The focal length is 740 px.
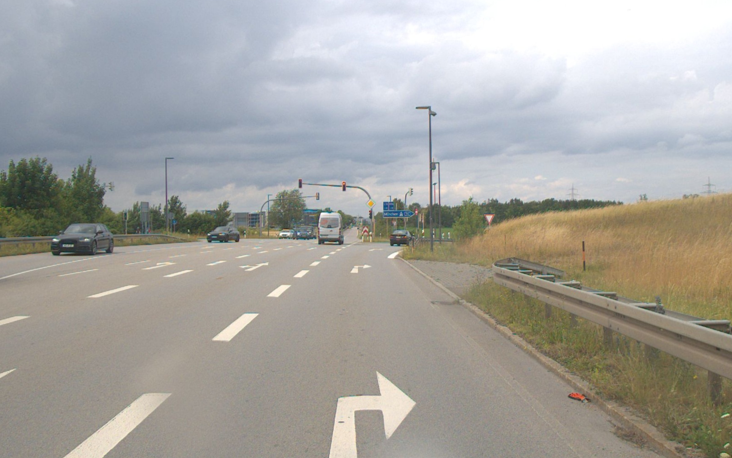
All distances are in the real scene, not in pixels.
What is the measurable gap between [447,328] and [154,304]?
6152 mm

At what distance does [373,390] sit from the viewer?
7.16 meters

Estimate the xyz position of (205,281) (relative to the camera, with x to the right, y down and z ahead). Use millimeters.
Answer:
(-4480, 1402, 20708)

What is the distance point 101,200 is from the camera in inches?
2356

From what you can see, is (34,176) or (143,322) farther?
(34,176)

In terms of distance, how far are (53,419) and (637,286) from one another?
12.2 metres

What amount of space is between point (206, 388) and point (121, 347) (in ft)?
9.21

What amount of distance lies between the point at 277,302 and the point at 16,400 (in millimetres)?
8899

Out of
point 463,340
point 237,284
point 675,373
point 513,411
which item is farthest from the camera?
point 237,284

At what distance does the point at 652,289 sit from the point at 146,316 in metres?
9.47

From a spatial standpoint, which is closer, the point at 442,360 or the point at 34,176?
the point at 442,360

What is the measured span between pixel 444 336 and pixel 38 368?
5.40m

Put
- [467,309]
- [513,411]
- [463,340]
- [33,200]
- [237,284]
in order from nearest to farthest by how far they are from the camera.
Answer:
[513,411] → [463,340] → [467,309] → [237,284] → [33,200]

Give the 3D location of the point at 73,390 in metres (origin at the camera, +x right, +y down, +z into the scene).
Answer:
(-2.76, 1.45, 7.02)

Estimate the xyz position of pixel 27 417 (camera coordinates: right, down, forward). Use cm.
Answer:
(-275, 146, 603)

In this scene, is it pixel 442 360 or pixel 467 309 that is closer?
pixel 442 360

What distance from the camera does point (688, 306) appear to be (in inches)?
457

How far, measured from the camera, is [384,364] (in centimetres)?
857

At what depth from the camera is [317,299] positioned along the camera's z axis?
53.3ft

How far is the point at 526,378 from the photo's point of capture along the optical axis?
25.7 ft

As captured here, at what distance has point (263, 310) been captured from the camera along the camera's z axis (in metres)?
13.9

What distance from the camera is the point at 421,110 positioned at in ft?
116

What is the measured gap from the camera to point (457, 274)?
2489 centimetres
